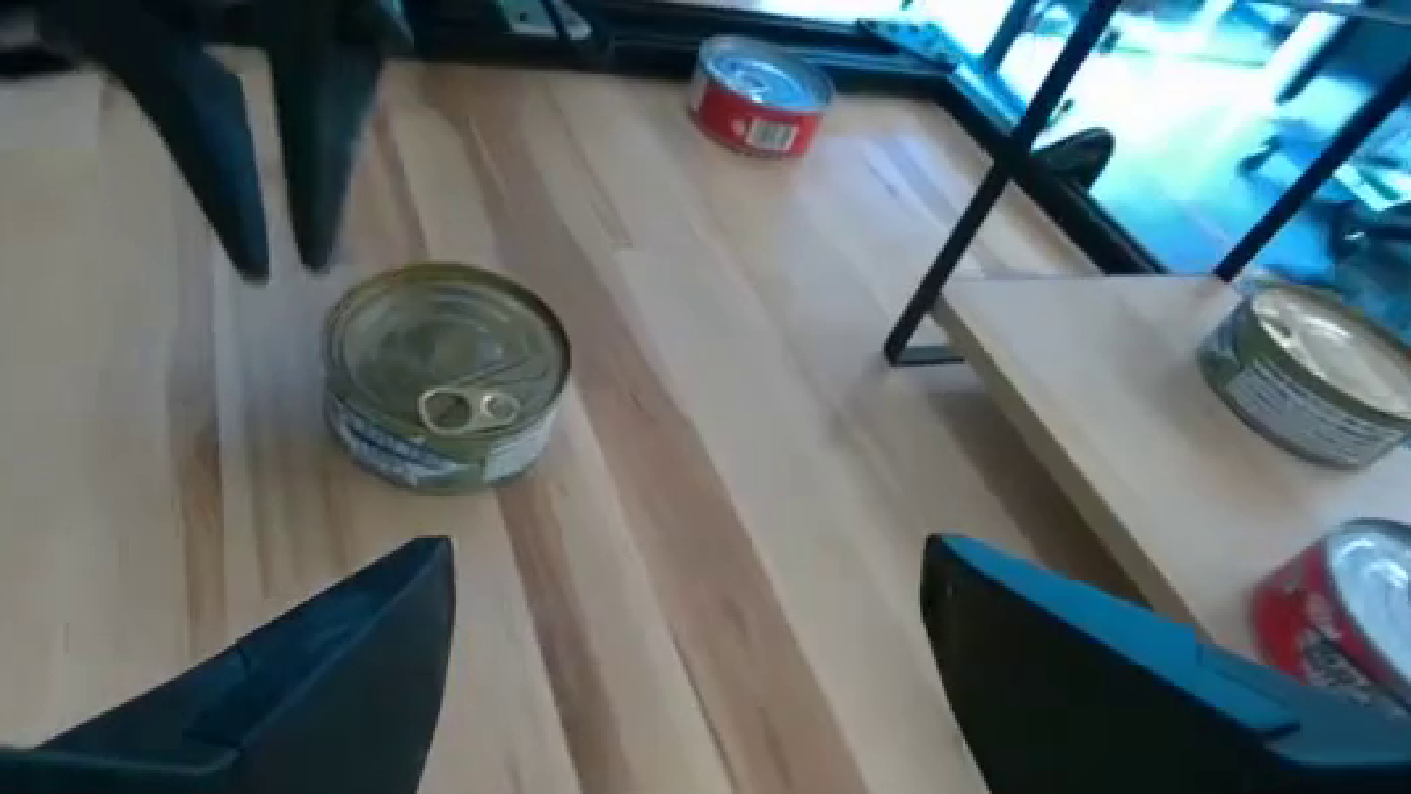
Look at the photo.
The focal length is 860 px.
farther from lens, the red-sided tin at (1351, 605) or the red-sided can at (758, 101): The red-sided can
the silver-lidded can at (441, 333) distance from lens: 30.0 cm
the red-sided can at (758, 101) to the red-sided tin at (1351, 605) straight line: 36.2 cm
true width of the silver-lidded can at (441, 333): 8.0 cm
